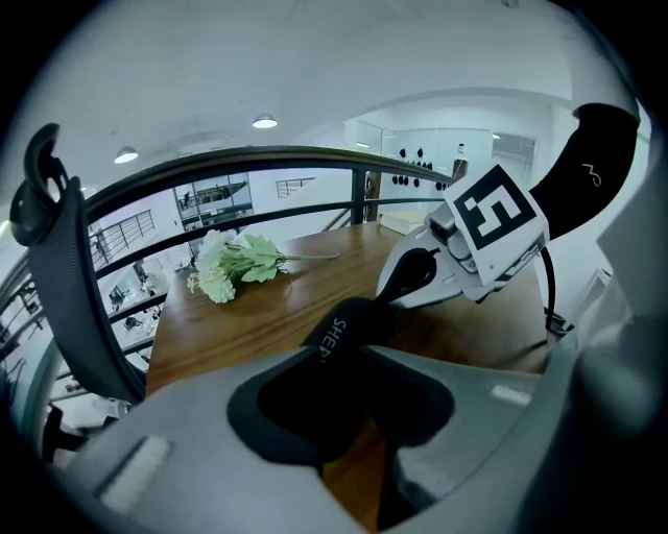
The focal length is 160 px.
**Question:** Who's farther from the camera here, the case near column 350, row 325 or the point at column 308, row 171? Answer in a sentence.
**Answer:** The point at column 308, row 171 is further away.

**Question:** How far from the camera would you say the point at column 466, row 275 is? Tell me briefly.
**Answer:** Around 0.12 metres.

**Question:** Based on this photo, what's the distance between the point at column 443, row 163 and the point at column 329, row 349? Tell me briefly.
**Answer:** Straight line: 4.36 metres.

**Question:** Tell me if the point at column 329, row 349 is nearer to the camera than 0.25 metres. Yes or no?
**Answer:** Yes

